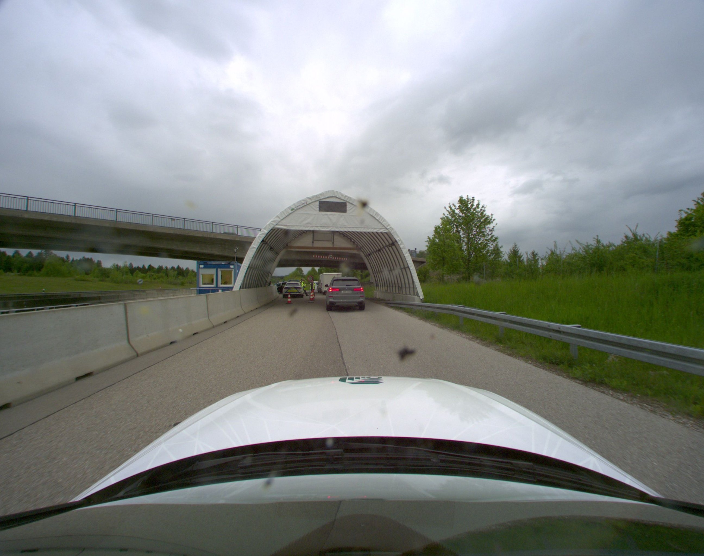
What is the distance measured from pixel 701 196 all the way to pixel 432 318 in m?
14.5

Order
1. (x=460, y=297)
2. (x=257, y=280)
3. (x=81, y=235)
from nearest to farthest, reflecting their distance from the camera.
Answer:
(x=460, y=297), (x=257, y=280), (x=81, y=235)

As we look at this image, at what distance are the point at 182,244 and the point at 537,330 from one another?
104 ft

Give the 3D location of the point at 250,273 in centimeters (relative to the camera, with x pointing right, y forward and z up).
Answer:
(-679, 1686, 18)

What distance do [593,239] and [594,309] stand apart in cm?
894

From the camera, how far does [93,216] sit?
2241 cm

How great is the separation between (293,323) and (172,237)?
24644mm

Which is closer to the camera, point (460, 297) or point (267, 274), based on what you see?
point (460, 297)

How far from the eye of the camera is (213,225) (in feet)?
90.8

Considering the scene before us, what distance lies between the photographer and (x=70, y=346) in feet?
14.1

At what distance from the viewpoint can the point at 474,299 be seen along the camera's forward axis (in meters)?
11.5

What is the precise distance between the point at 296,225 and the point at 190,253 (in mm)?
24699

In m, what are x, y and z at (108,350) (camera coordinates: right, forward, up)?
(-4.70, 4.99, -1.39)

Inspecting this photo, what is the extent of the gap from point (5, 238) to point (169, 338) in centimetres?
3260

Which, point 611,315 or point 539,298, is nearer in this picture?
point 611,315

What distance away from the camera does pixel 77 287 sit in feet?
200

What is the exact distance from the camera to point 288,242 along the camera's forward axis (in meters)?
23.6

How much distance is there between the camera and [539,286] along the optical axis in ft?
32.0

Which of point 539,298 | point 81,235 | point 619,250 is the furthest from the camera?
point 81,235

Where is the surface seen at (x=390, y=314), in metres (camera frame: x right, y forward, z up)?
(1.53, 11.79, -1.68)

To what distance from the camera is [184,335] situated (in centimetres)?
726

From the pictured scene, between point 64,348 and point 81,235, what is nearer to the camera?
point 64,348

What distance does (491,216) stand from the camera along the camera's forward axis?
30.8 m
